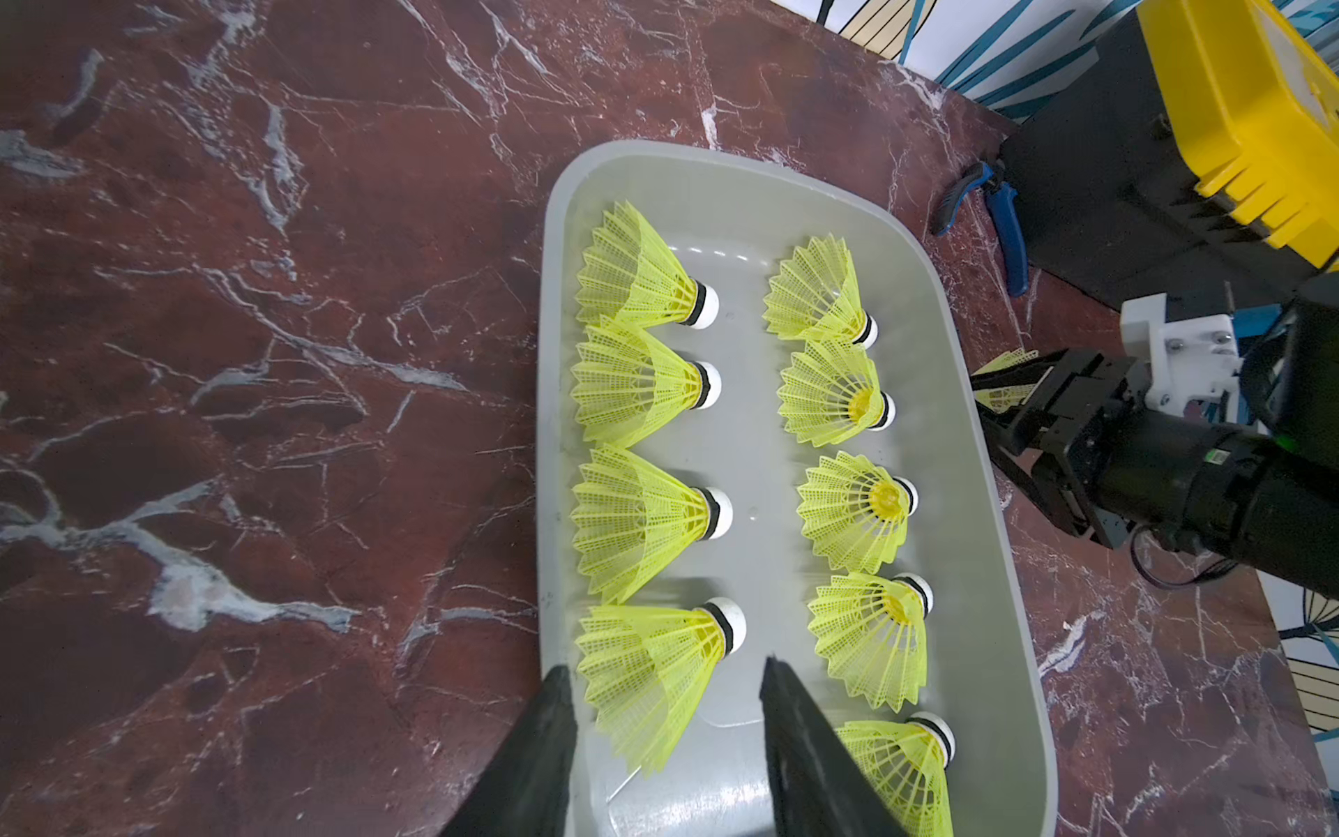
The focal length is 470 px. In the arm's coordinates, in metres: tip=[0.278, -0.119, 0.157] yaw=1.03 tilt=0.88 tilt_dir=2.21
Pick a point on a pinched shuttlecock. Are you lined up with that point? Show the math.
Pinched shuttlecock: at (653, 652)
Spot straight below the gripper: (570, 641)
Error right in the image ≈ 0.034 m
Error up in the image ≈ -0.005 m
Image right, in the arm's axes = (cos(yaw), sin(yaw)) = (cos(1.03), sin(1.03)) = (0.515, 0.857)
Image up, in the arm's axes = (-sin(yaw), cos(yaw)) = (-0.857, 0.515)
Move = error right × image right + error up × image up = 0.034 × (0.515, 0.857) + (-0.005) × (-0.857, 0.515) = (0.022, 0.027) m
Goal = tip + move = (0.278, -0.119) + (0.022, 0.027) = (0.300, -0.092) m
Distance to move = √(0.022² + 0.027²) = 0.035 m
Lined up (within 0.02 m)? 0.035 ≥ 0.02, so no
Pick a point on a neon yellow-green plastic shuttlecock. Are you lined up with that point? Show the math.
Neon yellow-green plastic shuttlecock: at (867, 626)
Spot straight below the gripper: (570, 641)
Error right in the image ≈ 0.183 m
Error up in the image ≈ -0.003 m
Image right, in the arm's axes = (cos(yaw), sin(yaw)) = (cos(1.03), sin(1.03)) = (0.515, 0.857)
Image up, in the arm's axes = (-sin(yaw), cos(yaw)) = (-0.857, 0.515)
Move = error right × image right + error up × image up = 0.183 × (0.515, 0.857) + (-0.003) × (-0.857, 0.515) = (0.097, 0.155) m
Goal = tip + move = (0.278, -0.119) + (0.097, 0.155) = (0.375, 0.036) m
Distance to move = √(0.097² + 0.155²) = 0.183 m
Lined up (within 0.02 m)? 0.183 ≥ 0.02, so no
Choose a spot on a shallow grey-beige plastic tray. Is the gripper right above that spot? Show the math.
Shallow grey-beige plastic tray: at (727, 207)
Spot straight below the gripper: (570, 641)
Error right in the image ≈ 0.084 m
Error up in the image ≈ 0.218 m
Image right, in the arm's axes = (cos(yaw), sin(yaw)) = (cos(1.03), sin(1.03)) = (0.515, 0.857)
Image up, in the arm's axes = (-sin(yaw), cos(yaw)) = (-0.857, 0.515)
Move = error right × image right + error up × image up = 0.084 × (0.515, 0.857) + 0.218 × (-0.857, 0.515) = (-0.144, 0.184) m
Goal = tip + move = (0.278, -0.119) + (-0.144, 0.184) = (0.134, 0.065) m
Distance to move = √((-0.144)² + 0.184²) = 0.234 m
Lined up (within 0.02 m)? 0.234 ≥ 0.02, so no
